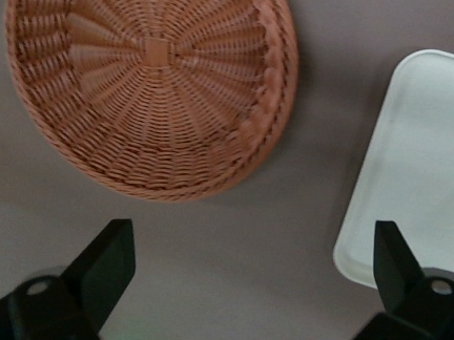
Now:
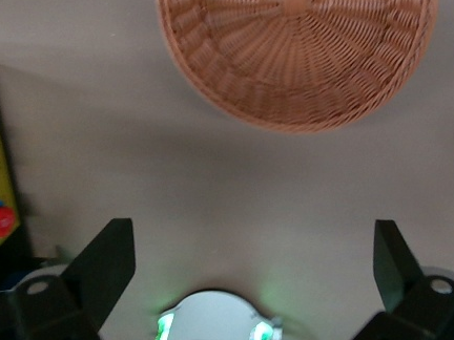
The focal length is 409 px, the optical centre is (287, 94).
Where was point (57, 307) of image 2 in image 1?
on the gripper
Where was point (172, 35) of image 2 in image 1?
[14, 57]
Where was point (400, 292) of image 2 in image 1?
on the gripper
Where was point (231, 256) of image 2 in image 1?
hidden
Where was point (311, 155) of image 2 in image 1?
[164, 224]
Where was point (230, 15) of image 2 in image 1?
[94, 50]
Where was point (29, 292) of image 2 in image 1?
on the gripper
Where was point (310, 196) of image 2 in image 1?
[158, 270]
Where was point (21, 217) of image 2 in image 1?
out of view
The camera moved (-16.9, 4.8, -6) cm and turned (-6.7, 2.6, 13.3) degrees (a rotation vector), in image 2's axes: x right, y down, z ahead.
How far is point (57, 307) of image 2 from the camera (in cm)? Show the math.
Same point in image 1: it moves with the camera, so can't triangulate
Depth by eye ≈ 9.6 cm
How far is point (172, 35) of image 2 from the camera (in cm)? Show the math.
Same point in image 1: (14, 57)
Lens distortion: small
Without the rotation = (14, 57) rotated by (6.7, -2.6, -13.3) degrees = (-23, 76)
Shift in x = -23 - 172 = -195 px
Pixels from centre = -23 - 287 = -310 px
Depth = (focal length × move right - pixels from centre × move ahead) / shift = (409 × (-16.9) - (-310) × (-6)) / (-195) = (-6912.1 - 1860) / (-195) = -8772.1 / (-195) = 45.0 cm
